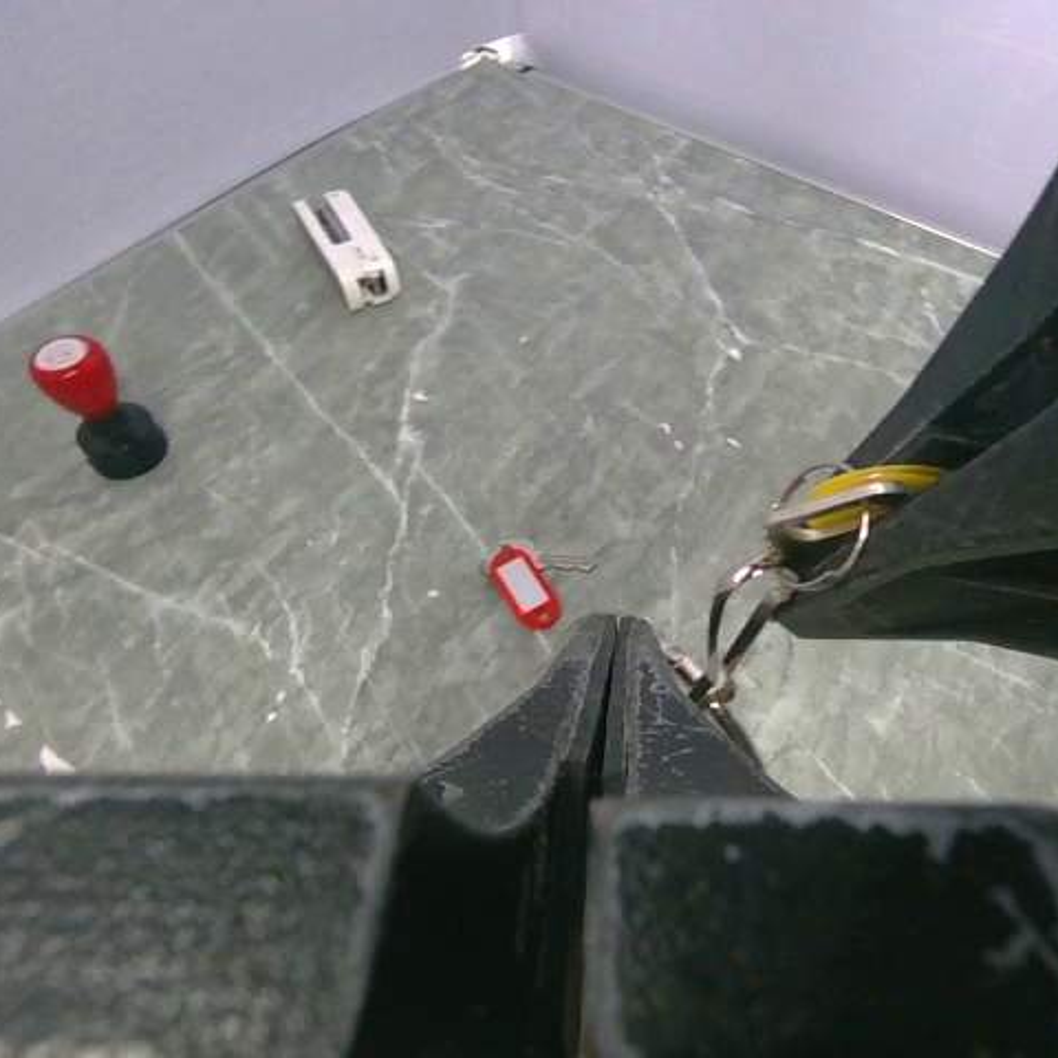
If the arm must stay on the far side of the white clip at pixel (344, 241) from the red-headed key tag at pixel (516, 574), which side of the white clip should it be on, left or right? left
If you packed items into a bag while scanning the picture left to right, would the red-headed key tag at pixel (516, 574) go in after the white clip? yes
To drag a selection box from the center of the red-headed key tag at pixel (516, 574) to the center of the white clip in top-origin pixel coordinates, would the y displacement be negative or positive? negative
